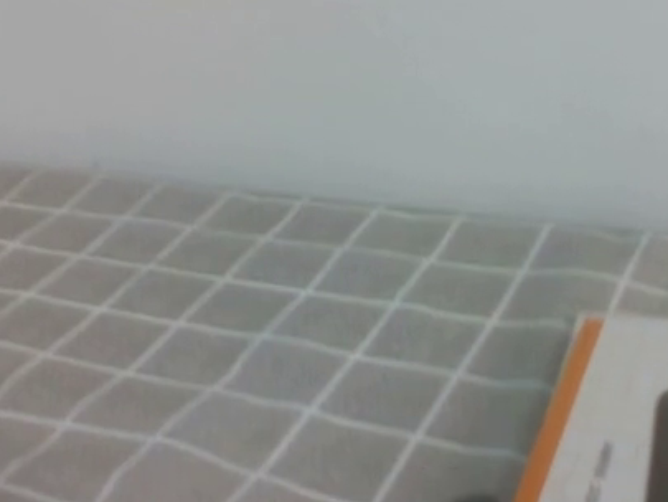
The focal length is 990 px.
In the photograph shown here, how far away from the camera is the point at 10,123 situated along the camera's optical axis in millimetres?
651

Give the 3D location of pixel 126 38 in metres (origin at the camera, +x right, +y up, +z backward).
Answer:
(-0.115, 0.118, -0.570)

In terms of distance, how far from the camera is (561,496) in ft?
1.048

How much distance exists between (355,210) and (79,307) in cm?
14.9

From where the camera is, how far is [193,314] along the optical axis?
47.0cm

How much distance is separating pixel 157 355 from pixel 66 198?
0.194m

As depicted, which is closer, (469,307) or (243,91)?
(469,307)

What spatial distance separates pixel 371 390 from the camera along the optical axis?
39.8 centimetres

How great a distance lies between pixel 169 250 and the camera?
53.0cm

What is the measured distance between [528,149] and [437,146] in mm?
49

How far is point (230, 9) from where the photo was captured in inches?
20.68

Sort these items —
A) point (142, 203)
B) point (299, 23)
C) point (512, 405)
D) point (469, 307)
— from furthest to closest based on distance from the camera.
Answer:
point (142, 203) → point (299, 23) → point (469, 307) → point (512, 405)

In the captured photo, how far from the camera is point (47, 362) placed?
455 millimetres

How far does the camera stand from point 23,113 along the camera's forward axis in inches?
25.21

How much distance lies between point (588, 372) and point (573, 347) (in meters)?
0.017

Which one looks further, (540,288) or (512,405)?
(540,288)

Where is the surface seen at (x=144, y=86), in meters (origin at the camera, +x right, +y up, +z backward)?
(-0.108, 0.094, -0.582)

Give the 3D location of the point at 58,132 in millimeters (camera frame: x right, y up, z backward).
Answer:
(-170, 73, -635)

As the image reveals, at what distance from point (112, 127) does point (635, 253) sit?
12.69 inches

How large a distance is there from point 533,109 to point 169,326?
0.200m

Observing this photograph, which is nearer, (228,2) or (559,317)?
(559,317)

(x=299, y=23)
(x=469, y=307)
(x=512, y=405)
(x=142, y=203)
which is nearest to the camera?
(x=512, y=405)

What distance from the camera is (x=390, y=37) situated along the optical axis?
1.606 feet
